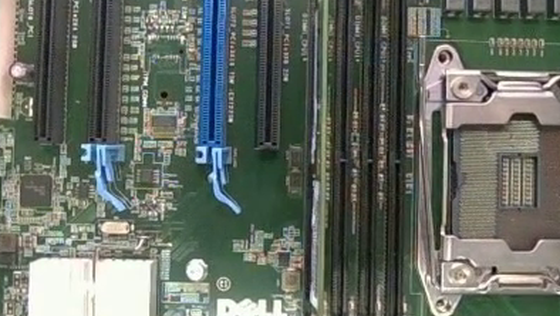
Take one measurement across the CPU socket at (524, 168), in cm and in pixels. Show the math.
Real span ≈ 8.4 cm
Endpoints: (523, 293), (526, 71)
Span in the image = √((526 − 523)² + (293 − 71)²) = 222 px
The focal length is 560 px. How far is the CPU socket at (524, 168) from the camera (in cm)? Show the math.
Depth = focal length × real span / span in the image = 560 × 8.4 / 222 = 21.2 cm
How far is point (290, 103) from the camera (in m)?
0.216
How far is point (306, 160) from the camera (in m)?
0.212
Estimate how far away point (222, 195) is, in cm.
20.1
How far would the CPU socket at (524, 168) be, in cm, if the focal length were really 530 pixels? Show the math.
Depth = focal length × real span / span in the image = 530 × 8.4 / 222 = 20.1 cm
